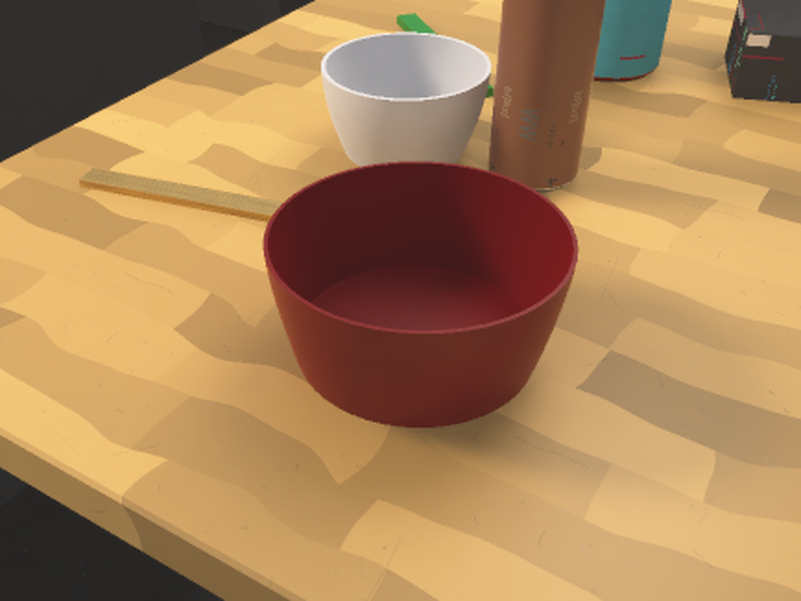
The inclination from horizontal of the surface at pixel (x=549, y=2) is 90°.
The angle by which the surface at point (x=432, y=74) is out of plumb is 13°.
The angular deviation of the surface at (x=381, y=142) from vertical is 15°.
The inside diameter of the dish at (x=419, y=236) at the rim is 13 cm.
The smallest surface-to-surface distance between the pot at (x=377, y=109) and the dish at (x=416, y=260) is 8 cm.
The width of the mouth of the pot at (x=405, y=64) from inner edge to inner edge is 10 cm.
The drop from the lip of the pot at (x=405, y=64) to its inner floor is 5 cm.
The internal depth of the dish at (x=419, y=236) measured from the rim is 5 cm.
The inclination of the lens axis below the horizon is 37°.
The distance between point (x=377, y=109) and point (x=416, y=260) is 10 cm.
